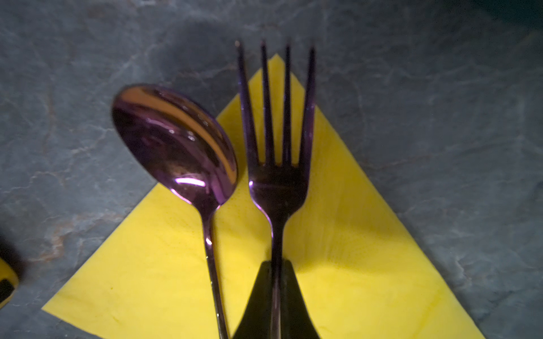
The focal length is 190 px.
If only the right half of the picture were blacked out, would the yellow napkin at (376, 291) be mostly blacked out too?
Yes
Which way, right or left, should you tell someone standing behind the camera and facing the same way to turn so the yellow napkin at (376, 291) is straight ahead?
Right
